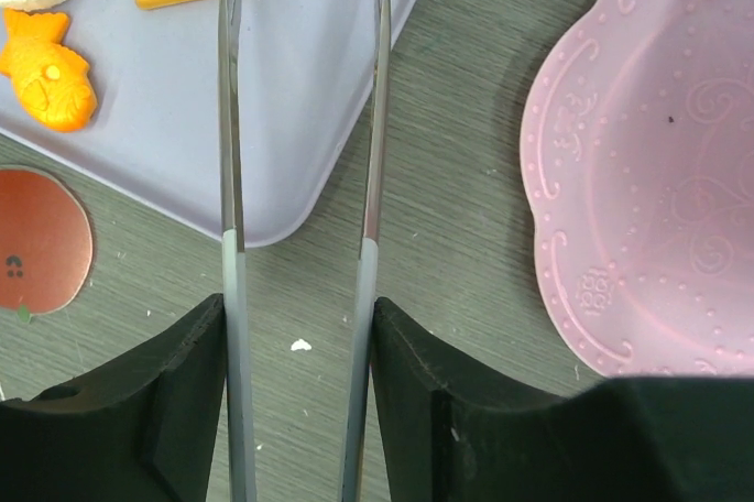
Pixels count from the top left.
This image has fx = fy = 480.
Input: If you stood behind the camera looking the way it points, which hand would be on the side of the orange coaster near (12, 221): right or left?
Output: Left
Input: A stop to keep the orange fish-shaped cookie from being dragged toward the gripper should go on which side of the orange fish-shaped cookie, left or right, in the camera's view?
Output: Right
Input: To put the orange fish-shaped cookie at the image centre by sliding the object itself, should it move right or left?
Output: Right
